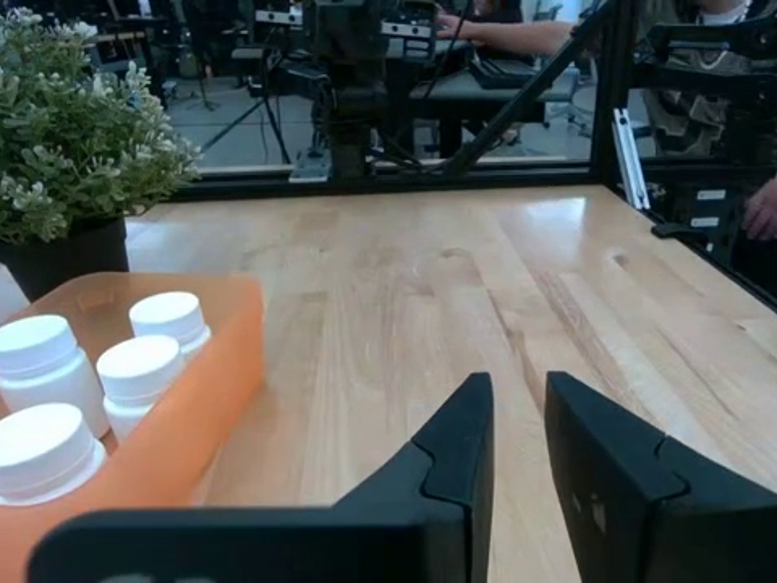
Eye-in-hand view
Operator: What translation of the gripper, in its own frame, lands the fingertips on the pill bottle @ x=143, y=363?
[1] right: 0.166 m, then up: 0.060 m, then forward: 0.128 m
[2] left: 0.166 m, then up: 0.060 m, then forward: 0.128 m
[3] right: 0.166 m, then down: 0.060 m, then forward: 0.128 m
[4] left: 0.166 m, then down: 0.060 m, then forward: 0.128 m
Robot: [4]
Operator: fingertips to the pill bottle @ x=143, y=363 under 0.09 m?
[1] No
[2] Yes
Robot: [1]
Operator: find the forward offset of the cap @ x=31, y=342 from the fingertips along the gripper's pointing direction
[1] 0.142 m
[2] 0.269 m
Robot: [1]
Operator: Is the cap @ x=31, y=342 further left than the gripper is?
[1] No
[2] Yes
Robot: [2]
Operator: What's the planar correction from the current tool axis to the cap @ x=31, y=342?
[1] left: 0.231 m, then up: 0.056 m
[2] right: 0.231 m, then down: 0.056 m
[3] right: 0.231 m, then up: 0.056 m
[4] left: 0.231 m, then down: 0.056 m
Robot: [4]
